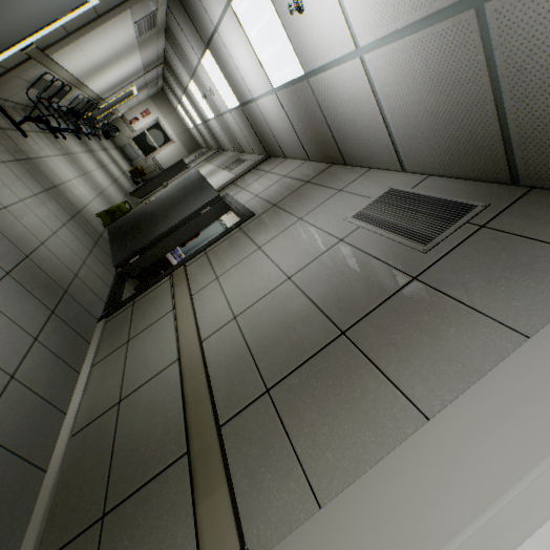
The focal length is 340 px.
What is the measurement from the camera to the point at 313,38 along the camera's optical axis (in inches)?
106

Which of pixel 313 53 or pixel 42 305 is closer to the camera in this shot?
pixel 313 53

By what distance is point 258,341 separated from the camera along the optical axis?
6.86 ft

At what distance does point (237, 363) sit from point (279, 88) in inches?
133

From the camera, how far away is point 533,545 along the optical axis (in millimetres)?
1166

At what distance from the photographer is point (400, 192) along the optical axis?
2.57 metres

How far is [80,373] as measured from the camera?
307cm

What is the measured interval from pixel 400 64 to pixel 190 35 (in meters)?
5.18

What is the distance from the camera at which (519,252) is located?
1.55 meters

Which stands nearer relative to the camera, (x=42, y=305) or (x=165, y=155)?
(x=42, y=305)

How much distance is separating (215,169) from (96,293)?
5207mm

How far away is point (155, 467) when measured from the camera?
1747 mm

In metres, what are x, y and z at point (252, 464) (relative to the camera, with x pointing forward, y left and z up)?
(1.46, 0.09, -0.80)

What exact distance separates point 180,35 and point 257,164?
2984 mm

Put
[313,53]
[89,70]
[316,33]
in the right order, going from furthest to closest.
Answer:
[89,70] > [313,53] > [316,33]

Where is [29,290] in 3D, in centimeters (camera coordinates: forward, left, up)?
(318, 226, -13)

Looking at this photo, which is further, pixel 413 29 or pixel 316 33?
pixel 316 33

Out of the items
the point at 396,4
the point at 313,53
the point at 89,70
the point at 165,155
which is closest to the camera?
the point at 396,4

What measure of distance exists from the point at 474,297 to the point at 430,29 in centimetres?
144

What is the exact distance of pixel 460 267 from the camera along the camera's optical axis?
167 cm

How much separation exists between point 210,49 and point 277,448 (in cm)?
591

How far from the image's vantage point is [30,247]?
367 cm

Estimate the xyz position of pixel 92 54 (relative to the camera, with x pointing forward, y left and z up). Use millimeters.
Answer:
(6055, 3291, 4015)
